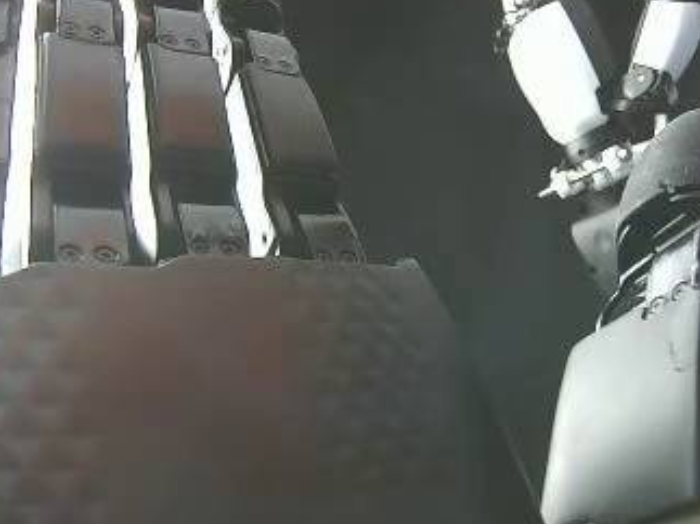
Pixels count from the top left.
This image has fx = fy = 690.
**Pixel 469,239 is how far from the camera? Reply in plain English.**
From the viewpoint of this photo, pixel 469,239 is 752 mm away.

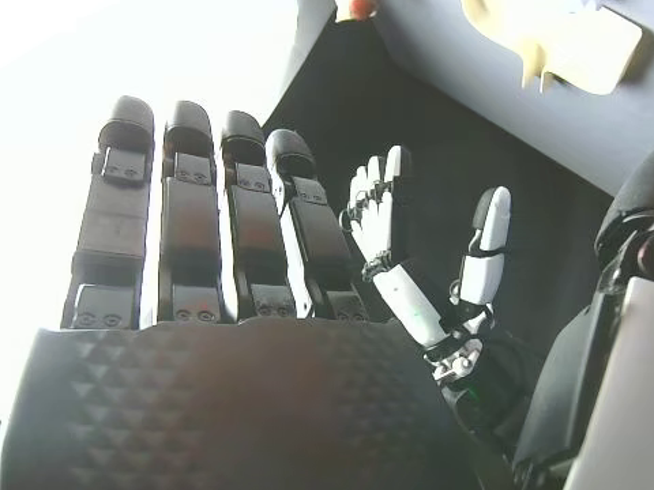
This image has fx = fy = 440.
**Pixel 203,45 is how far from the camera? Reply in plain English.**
From the viewpoint of this photo, pixel 203,45 is 525 mm away.

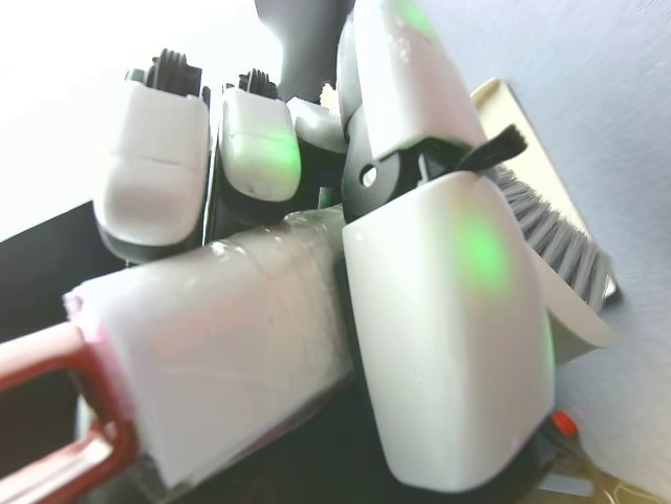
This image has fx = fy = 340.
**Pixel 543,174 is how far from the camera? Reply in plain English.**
From the viewpoint of this photo, pixel 543,174 is 232 mm away.

